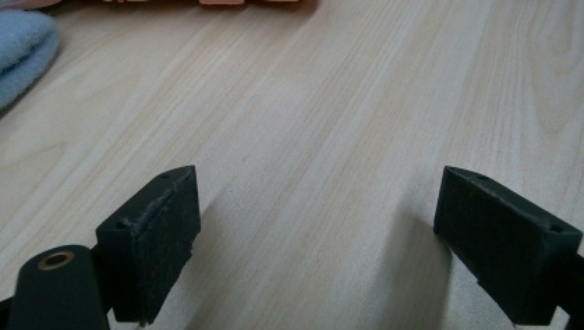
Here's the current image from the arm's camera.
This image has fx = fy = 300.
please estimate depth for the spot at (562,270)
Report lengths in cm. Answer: Around 6.0 cm.
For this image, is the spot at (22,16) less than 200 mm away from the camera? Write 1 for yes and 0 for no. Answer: 1
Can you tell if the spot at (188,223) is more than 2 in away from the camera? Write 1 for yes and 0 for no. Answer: 1
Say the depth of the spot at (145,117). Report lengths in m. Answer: Around 0.125 m.
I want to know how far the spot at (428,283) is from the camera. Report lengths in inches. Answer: Around 3.8 in.
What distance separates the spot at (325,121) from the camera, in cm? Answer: Around 12.4 cm.
